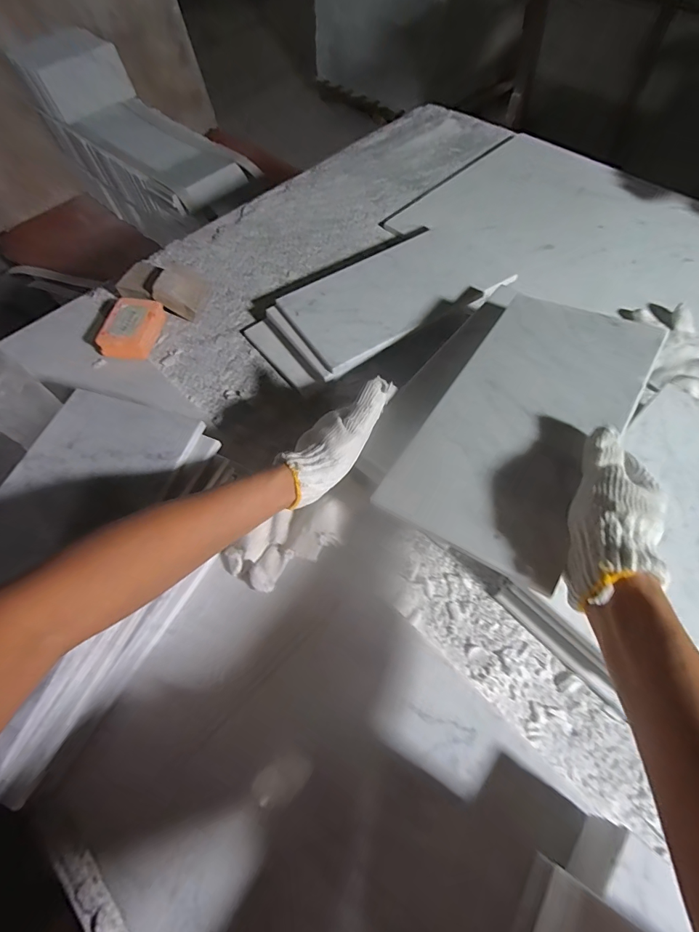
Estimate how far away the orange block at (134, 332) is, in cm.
57.5
